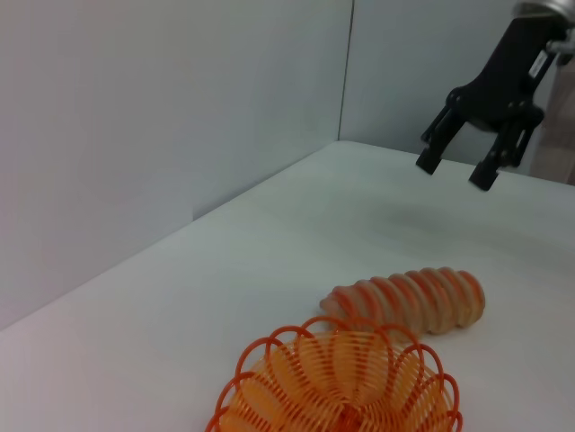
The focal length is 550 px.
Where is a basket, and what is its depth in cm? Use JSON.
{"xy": [340, 380], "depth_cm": 36.4}
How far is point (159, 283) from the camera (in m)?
0.500
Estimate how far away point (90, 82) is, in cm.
43.8
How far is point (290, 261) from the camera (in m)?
0.545
